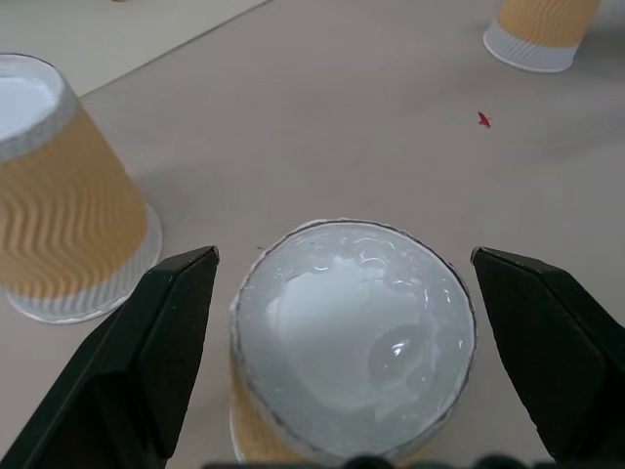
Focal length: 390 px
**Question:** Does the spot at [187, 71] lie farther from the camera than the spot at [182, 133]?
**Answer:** Yep.

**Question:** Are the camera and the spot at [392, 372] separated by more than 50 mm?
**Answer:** Yep.

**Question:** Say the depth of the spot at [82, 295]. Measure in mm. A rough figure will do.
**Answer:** 157 mm.

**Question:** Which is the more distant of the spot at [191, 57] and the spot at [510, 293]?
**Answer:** The spot at [191, 57].

